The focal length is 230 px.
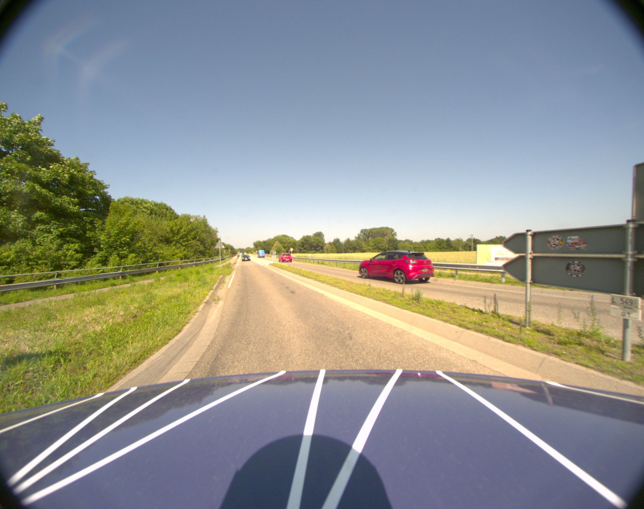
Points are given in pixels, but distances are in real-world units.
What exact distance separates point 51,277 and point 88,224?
5.95 m

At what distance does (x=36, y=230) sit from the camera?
15.1 m

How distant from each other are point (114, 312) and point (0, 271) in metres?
11.9

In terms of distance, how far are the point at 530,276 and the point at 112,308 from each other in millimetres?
10067

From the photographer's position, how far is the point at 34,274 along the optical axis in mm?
11485

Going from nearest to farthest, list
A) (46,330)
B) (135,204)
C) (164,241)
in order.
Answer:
(46,330)
(164,241)
(135,204)

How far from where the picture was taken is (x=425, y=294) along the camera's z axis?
27.7 ft

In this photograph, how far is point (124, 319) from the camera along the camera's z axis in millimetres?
5250

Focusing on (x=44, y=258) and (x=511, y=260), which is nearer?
(x=511, y=260)

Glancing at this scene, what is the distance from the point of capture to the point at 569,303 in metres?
2.96

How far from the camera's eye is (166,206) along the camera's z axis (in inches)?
1700

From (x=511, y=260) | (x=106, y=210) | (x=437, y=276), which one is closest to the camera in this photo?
(x=511, y=260)

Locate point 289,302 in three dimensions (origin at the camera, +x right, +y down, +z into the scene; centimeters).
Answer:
(-114, 153, 760)

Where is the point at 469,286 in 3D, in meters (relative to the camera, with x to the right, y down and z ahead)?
(6.30, 1.29, 9.72)

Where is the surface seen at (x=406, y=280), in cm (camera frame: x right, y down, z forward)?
(363, 104, 986)

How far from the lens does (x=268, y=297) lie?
28.3 ft

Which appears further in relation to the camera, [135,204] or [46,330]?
[135,204]

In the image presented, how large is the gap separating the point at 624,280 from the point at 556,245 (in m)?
0.80

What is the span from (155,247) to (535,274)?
104ft

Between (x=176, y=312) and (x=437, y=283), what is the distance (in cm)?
913

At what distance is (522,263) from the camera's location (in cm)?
374

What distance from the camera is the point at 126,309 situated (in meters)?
6.56

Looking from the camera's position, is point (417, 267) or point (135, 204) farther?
point (135, 204)
